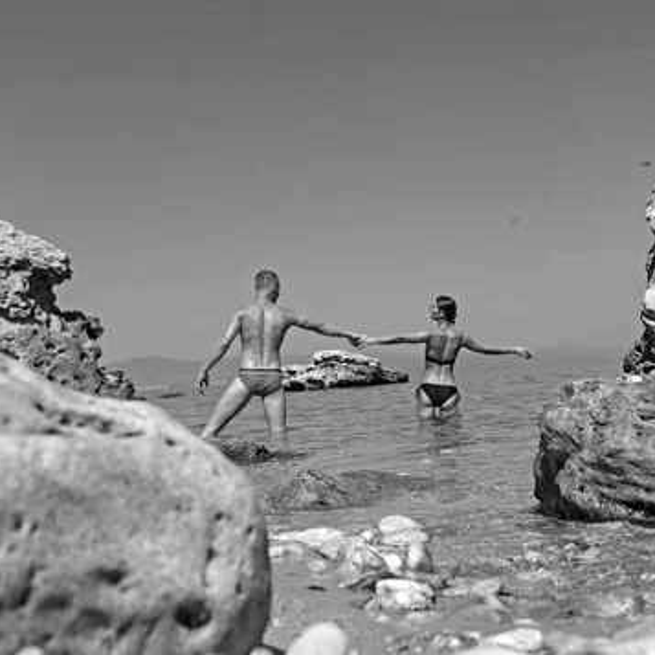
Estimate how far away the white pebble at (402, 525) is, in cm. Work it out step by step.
Opposite edges: (377, 528), (420, 524)
Real size ≈ 30.3 cm
Size in the image = sqrt((420 - 377)^2 + (528 - 524)^2) = 43 px
Focal length ≈ 850 px
Depth = focal length * real size / size in the image = 850 * 30.3 / 43 = 599.0 cm
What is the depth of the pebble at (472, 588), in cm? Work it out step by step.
Opposite edges: (442, 592), (502, 584)
Real size ≈ 30.8 cm
Size in the image = sqrt((502 - 442)^2 + (592 - 584)^2) = 61 px
Depth = focal length * real size / size in the image = 850 * 30.8 / 61 = 429.2 cm
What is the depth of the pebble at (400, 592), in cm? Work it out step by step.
Opposite edges: (373, 597), (435, 597)
Real size ≈ 29.8 cm
Size in the image = 435 - 373 = 62 px
Depth = focal length * real size / size in the image = 850 * 29.8 / 62 = 408.5 cm
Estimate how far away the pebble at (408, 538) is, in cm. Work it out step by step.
Opposite edges: (380, 541), (428, 536)
Real size ≈ 32.1 cm
Size in the image = sqrt((428 - 380)^2 + (541 - 536)^2) = 48 px
Depth = focal length * real size / size in the image = 850 * 32.1 / 48 = 568.4 cm
